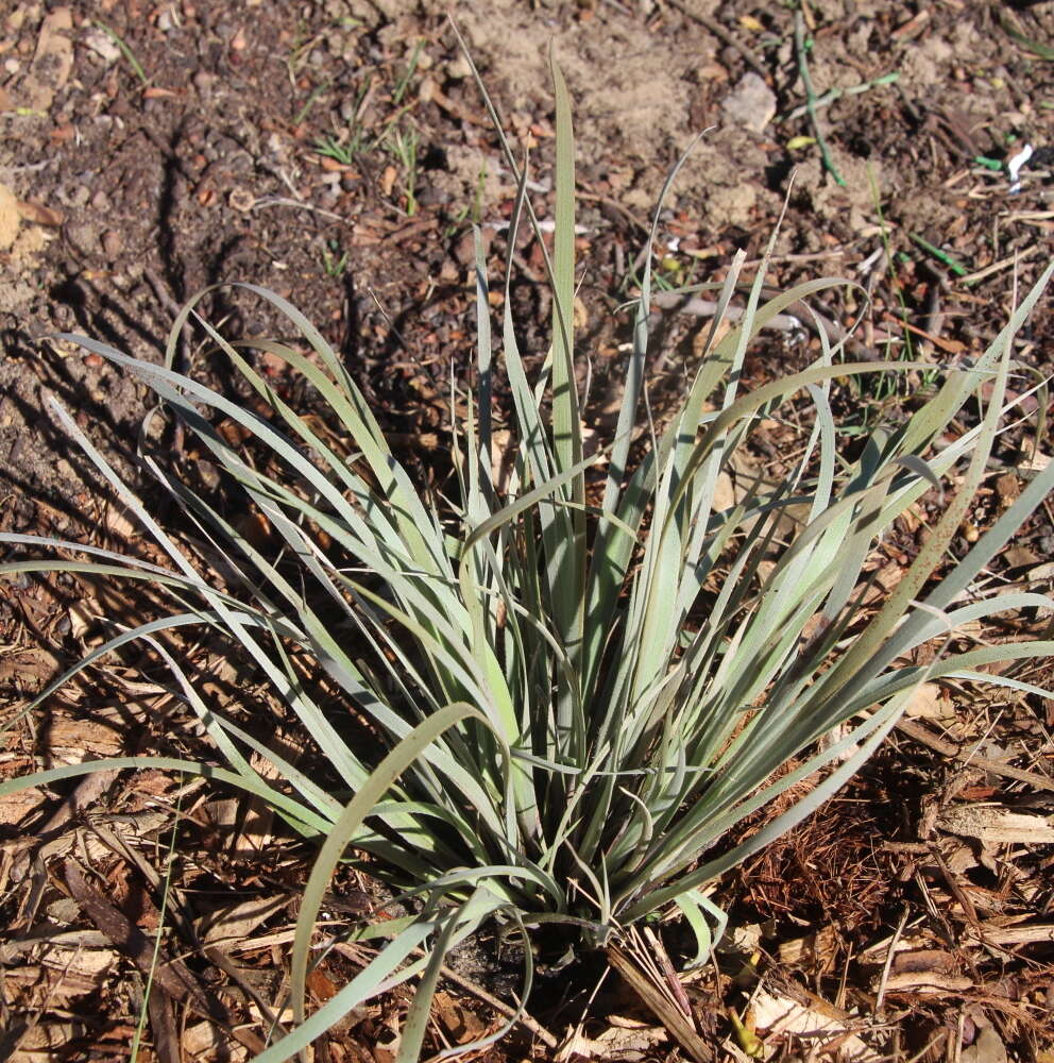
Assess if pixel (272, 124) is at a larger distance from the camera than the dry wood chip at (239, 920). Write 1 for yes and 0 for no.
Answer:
1
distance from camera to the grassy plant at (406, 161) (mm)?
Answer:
Roughly 1009 mm.
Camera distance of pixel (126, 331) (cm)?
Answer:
The depth is 92.7 cm.
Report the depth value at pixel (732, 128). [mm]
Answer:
Roughly 1059 mm from the viewpoint.
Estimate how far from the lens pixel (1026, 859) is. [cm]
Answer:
75.9 cm from the camera.
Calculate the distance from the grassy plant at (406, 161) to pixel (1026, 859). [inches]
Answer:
Best guess: 22.8 in.
